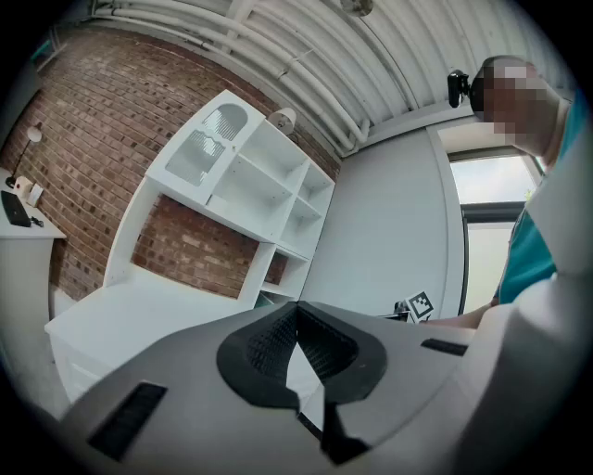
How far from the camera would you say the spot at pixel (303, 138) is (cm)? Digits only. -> 133.2
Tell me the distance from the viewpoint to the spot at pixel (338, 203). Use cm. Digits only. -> 144.7
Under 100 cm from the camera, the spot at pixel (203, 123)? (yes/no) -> yes
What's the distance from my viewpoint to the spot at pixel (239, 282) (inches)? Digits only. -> 36.9
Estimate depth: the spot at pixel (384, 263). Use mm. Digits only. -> 866
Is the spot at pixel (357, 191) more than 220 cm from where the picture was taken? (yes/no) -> no
